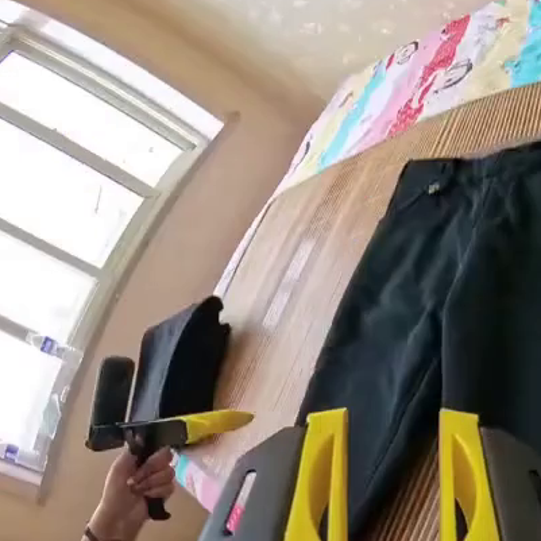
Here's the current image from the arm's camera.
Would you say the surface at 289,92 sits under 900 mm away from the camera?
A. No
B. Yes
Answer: A
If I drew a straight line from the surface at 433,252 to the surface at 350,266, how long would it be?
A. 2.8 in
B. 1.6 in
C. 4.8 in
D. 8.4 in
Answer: D
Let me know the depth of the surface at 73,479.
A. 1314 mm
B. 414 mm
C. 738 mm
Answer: A
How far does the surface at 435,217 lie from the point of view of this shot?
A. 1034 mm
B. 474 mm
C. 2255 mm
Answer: B
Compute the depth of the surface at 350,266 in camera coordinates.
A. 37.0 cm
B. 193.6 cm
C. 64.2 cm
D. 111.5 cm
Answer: C
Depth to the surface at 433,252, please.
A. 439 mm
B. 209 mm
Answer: A
